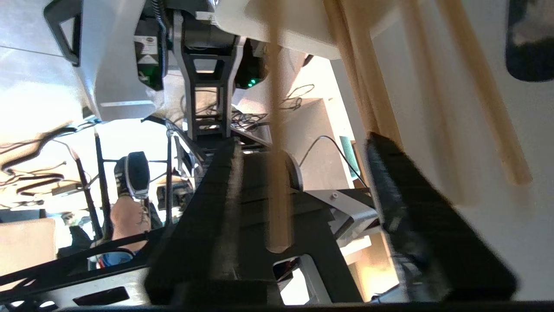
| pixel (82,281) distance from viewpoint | 31 centimeters |
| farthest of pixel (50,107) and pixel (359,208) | Pixel (50,107) |
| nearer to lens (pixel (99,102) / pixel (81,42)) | Pixel (81,42) |
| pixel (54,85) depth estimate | 101 centimeters |
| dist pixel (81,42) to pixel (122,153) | 116 centimeters |
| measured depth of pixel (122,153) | 160 centimeters |
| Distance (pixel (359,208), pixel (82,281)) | 39 centimeters |
